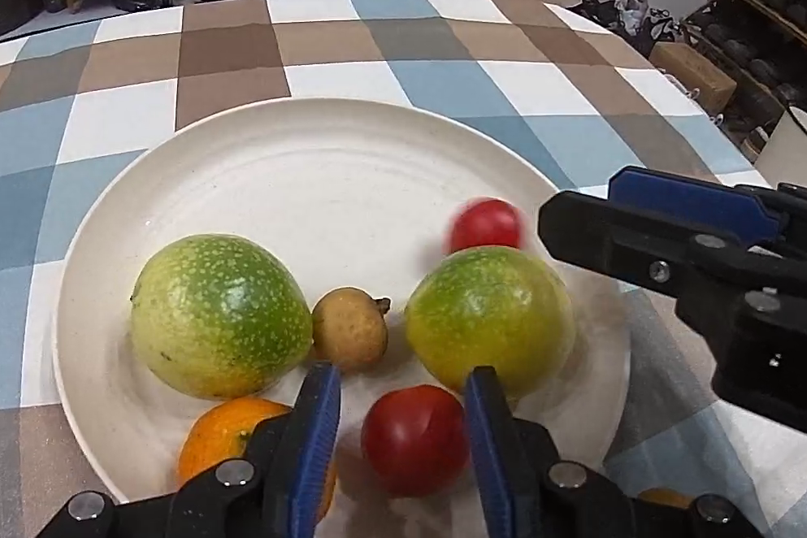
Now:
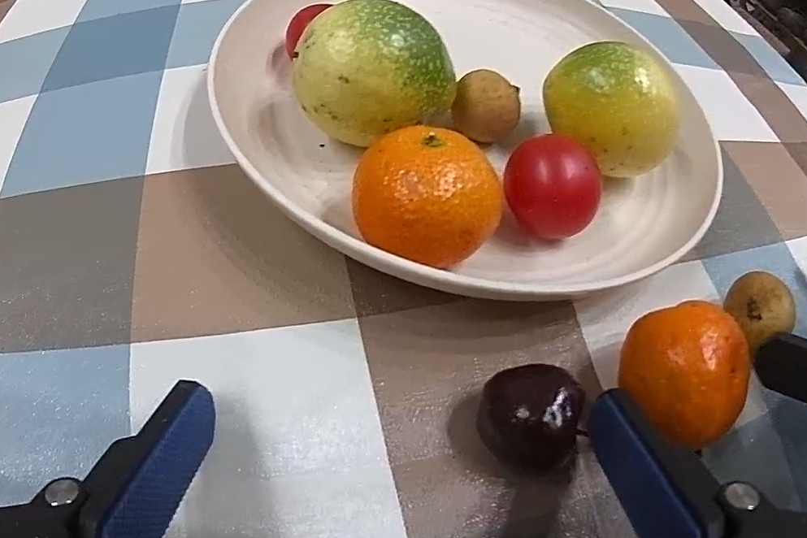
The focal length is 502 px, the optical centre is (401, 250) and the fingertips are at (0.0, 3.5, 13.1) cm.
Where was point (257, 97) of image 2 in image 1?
[114, 325]
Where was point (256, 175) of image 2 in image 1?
[83, 446]
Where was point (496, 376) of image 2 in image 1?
out of view
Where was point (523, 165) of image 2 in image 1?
[378, 427]
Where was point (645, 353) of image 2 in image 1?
out of view
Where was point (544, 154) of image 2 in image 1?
[399, 416]
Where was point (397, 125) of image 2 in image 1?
[231, 398]
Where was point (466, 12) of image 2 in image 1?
[351, 165]
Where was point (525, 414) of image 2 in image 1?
out of view
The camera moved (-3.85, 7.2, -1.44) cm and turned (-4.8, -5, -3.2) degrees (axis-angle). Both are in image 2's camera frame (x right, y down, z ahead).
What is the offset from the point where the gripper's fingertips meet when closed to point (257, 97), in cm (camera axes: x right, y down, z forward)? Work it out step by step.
Same point in image 1: (114, 325)
Lens distortion: too large to triangulate
Depth ~ 20.1 cm
Right of the camera ~ -6.1 cm
Down from the camera ~ -6.5 cm
From the fingertips = (right, down, depth) - fingertips = (-6.1, -6.5, 20.1) - (0.0, 3.5, 13.1) = (-6.1, -10.0, 7.0) cm
Between the fingers? no
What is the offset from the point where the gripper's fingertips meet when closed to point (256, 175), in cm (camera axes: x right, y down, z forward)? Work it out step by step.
Same point in image 1: (83, 446)
Lens distortion: too large to triangulate
Depth ~ 14.6 cm
Right of the camera ~ -4.4 cm
Down from the camera ~ -2.2 cm
From the fingertips = (right, down, depth) - fingertips = (-4.4, -2.2, 14.6) - (0.0, 3.5, 13.1) = (-4.4, -5.7, 1.5) cm
Between the fingers? no
